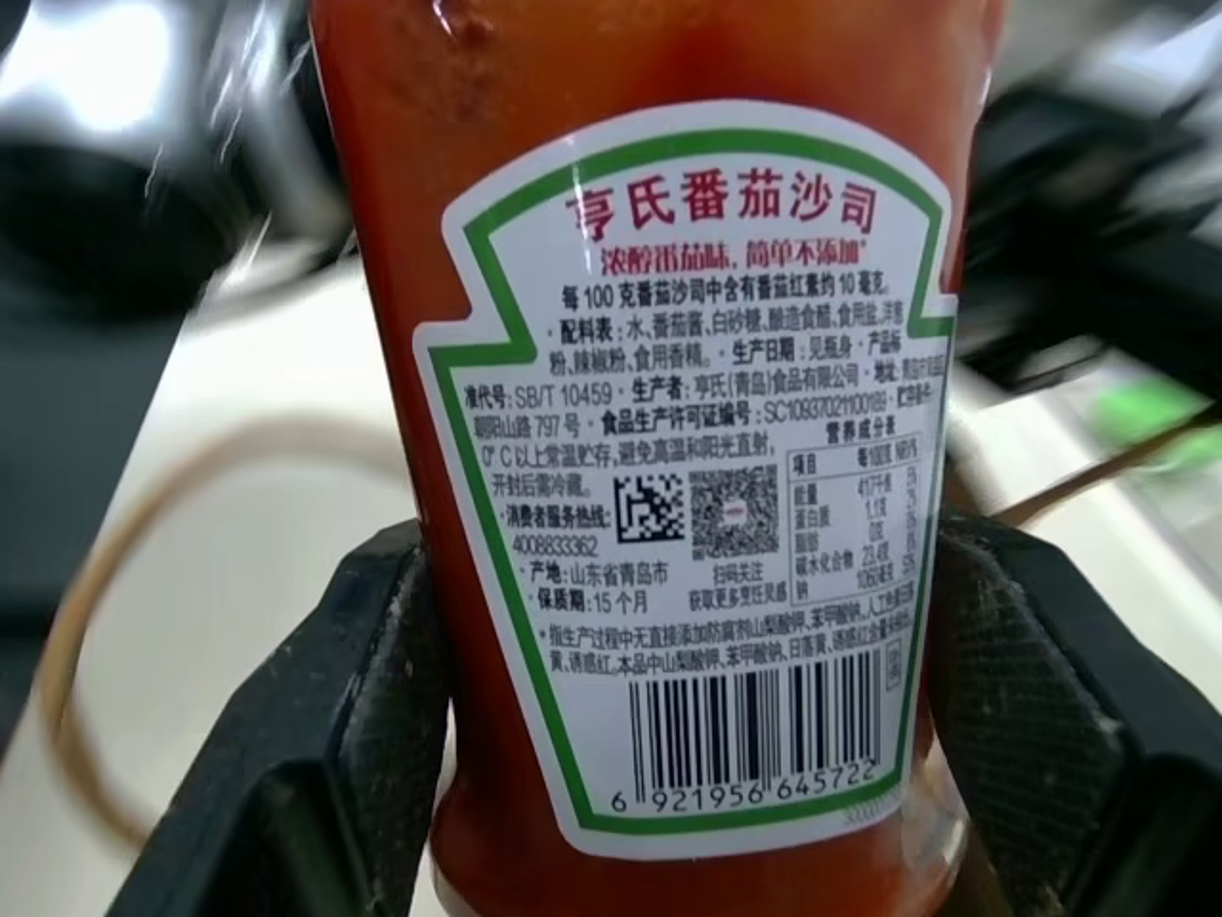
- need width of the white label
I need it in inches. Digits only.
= 1.8
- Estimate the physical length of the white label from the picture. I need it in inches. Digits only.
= 2.6
